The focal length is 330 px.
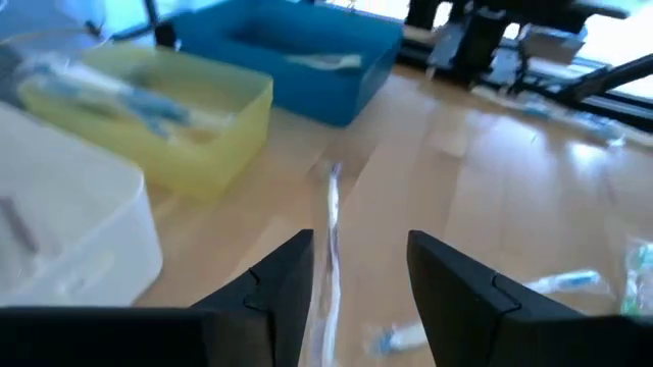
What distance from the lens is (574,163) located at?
0.380 m

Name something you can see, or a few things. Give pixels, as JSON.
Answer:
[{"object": "clear wrapped brush", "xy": [332, 219]}]

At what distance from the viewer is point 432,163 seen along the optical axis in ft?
1.172

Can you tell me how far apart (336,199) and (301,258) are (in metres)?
0.221

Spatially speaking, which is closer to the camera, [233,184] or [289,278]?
[289,278]

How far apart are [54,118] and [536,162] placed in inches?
18.79

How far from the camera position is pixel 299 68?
354 millimetres

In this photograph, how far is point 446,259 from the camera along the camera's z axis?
0.269 ft

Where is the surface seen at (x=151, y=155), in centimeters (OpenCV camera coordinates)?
(-14.5, -2.6, 26.7)

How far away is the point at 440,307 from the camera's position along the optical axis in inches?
3.19

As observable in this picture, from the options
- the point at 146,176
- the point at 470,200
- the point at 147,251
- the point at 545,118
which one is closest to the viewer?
the point at 147,251

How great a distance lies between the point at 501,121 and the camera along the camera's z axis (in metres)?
0.433

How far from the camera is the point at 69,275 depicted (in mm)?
162

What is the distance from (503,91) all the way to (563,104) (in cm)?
8.6

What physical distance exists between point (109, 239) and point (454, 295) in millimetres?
178

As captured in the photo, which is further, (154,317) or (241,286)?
(241,286)

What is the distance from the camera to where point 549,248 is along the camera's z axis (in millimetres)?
288

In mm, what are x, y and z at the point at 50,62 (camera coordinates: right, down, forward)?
(-253, -113, 296)
